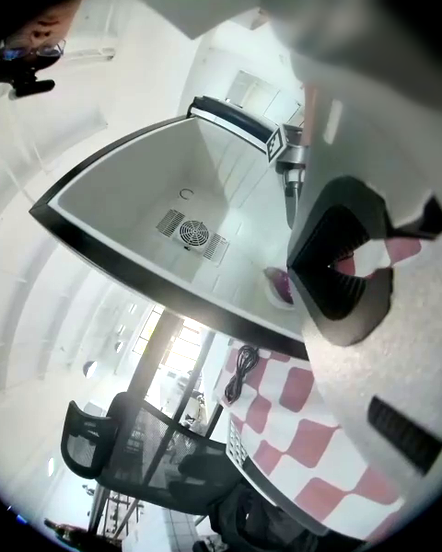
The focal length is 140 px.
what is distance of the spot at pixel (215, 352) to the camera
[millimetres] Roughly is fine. 605
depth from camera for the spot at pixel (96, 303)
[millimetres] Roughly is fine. 2835
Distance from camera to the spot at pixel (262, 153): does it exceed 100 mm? Yes.
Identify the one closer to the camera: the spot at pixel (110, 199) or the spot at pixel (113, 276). spot at pixel (113, 276)
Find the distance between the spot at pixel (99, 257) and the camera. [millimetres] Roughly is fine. 106
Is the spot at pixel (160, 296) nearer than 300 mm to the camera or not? Yes.
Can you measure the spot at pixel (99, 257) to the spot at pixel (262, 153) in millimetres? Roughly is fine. 417
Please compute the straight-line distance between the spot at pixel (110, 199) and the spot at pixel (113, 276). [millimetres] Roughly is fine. 168
